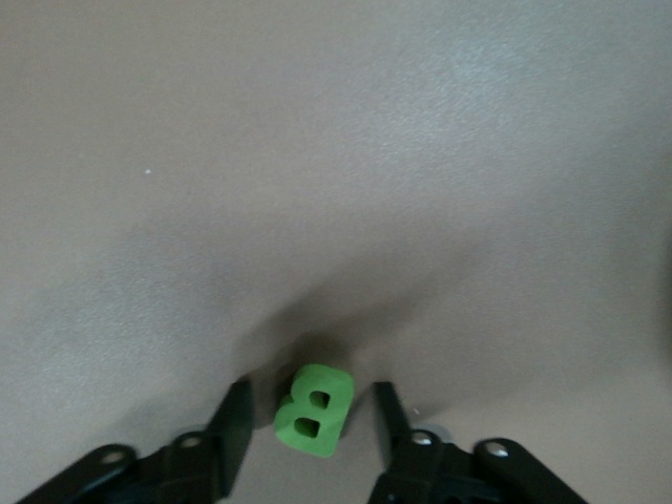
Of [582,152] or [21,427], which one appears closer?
[582,152]

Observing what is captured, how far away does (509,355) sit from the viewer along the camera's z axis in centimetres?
15.0

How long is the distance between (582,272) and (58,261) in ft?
0.637

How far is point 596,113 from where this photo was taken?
5.45 inches

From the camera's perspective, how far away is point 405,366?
0.153 m

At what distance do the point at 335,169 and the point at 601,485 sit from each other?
6.22 inches

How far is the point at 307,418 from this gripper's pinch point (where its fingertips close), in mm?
10

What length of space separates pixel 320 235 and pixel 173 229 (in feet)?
0.178

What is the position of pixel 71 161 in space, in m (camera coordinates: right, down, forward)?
(-0.098, -0.034, 0.147)

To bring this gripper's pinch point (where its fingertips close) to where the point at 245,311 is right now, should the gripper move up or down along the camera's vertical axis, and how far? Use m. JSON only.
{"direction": "up", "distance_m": 0.038}

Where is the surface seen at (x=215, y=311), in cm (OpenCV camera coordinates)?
(-4.6, 2.2, 15.3)

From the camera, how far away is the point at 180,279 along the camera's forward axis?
15.2 cm

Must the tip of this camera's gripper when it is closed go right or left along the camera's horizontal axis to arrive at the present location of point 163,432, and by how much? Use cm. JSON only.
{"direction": "left", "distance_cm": 5.9}

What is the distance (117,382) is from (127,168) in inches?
3.26

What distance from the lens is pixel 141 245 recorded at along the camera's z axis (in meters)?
0.150

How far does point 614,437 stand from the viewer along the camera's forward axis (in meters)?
0.153

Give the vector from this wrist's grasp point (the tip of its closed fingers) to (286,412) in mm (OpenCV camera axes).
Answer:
(-8, -2, -16)

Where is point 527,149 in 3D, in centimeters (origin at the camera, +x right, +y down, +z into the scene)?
(6.6, -3.6, 14.1)

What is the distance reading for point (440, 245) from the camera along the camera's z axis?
146 mm

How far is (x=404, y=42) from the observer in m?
0.138

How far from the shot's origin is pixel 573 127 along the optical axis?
0.457 ft

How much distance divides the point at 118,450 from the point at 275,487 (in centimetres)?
7.4

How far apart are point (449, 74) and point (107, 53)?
0.394 ft
